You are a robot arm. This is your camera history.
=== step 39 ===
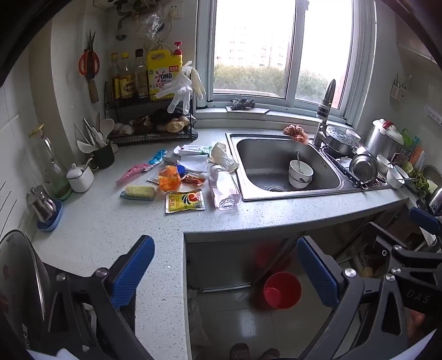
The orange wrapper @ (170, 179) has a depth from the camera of 41.4 cm.
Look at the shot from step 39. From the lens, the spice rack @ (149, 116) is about 61.0 cm away.
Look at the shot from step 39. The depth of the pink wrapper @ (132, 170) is 46.7 cm.
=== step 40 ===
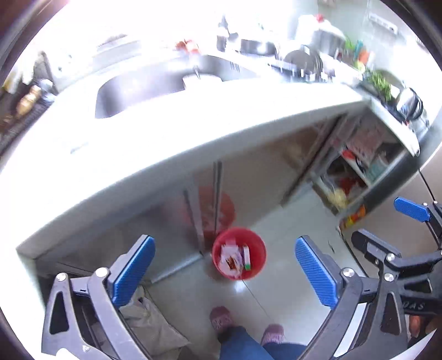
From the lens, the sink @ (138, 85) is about 42.0 cm away.
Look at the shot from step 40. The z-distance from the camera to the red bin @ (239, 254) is 69.7 cm.
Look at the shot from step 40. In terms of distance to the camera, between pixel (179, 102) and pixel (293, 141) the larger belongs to pixel (293, 141).
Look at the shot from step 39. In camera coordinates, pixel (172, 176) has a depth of 41.5 cm.
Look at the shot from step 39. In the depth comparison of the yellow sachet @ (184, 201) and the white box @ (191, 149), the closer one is the yellow sachet.
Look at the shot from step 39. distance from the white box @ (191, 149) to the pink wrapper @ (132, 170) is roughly 20.6 cm
